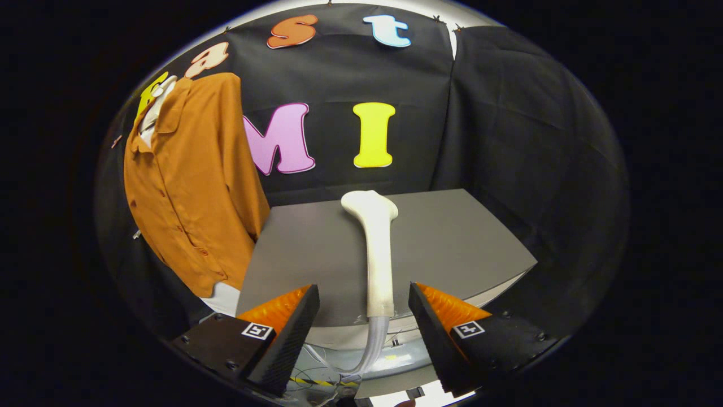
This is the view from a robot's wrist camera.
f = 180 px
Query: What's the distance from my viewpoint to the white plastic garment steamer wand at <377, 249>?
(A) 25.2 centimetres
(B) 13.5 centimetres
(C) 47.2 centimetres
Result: (A)
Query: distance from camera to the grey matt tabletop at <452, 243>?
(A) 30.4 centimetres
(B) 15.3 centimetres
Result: (A)
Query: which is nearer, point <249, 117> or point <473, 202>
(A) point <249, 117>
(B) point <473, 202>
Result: (B)
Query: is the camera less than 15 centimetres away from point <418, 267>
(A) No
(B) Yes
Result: (A)
